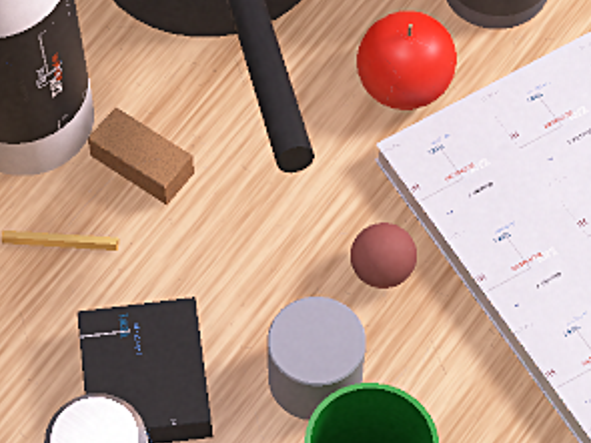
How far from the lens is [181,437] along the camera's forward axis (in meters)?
1.035

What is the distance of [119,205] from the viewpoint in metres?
1.116

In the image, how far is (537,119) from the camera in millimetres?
1123

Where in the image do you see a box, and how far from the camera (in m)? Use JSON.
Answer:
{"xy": [141, 155], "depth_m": 1.106}

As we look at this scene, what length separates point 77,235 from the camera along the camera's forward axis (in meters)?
1.096

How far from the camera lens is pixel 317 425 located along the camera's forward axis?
957mm

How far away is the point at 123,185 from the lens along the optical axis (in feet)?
3.684

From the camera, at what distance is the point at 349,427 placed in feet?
3.279

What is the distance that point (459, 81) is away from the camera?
1.160 m
